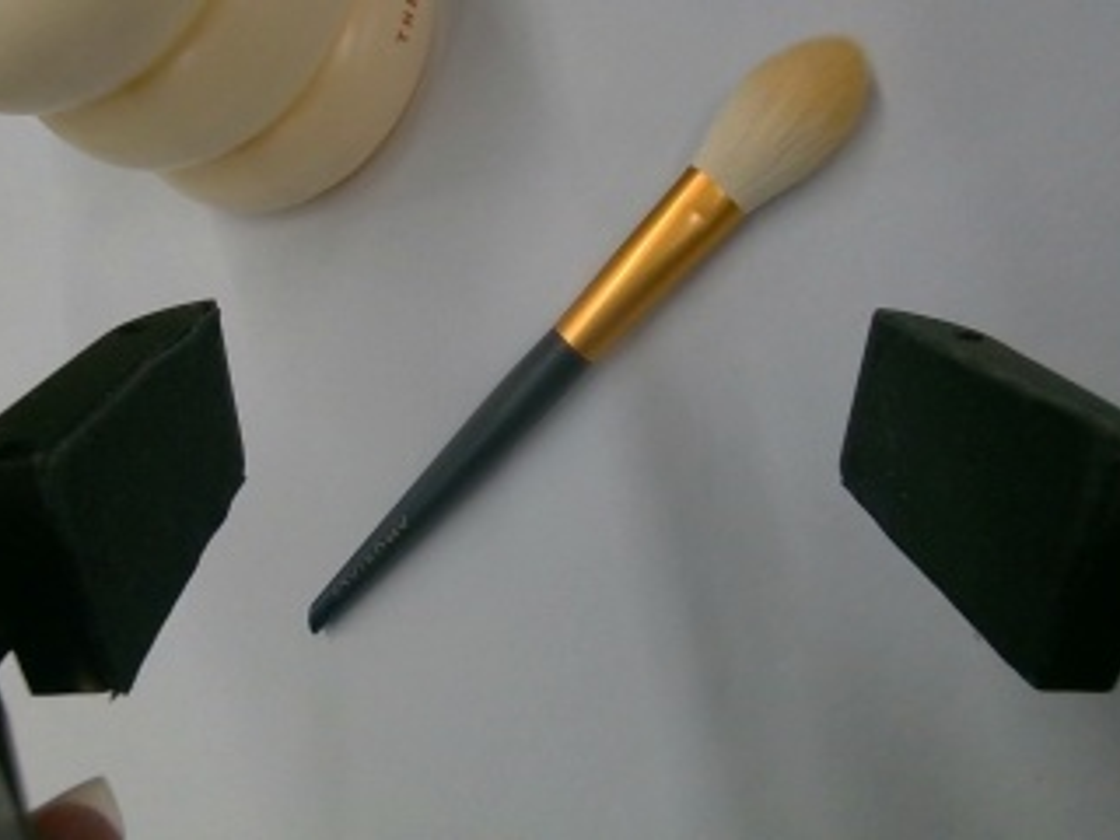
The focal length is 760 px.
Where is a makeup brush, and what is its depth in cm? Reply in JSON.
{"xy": [785, 120], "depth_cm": 15.1}
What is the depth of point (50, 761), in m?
0.248
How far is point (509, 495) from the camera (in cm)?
18.5
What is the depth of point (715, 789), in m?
0.159
